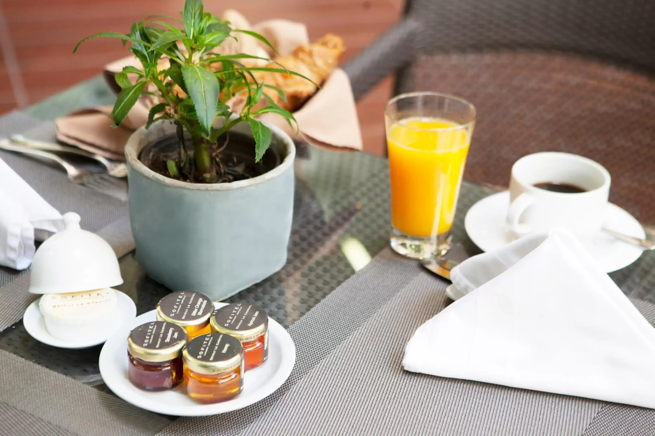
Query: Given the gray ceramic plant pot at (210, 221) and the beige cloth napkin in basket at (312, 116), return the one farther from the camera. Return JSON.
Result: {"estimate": "beige cloth napkin in basket"}
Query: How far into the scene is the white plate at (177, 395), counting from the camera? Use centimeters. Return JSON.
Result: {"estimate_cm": 74.5}
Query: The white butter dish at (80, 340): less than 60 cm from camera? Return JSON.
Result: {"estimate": false}
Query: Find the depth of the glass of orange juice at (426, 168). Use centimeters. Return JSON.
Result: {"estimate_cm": 89.7}
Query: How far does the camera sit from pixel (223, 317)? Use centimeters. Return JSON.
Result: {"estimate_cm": 76.8}
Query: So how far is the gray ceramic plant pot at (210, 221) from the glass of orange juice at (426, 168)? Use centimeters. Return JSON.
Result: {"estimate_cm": 19.7}
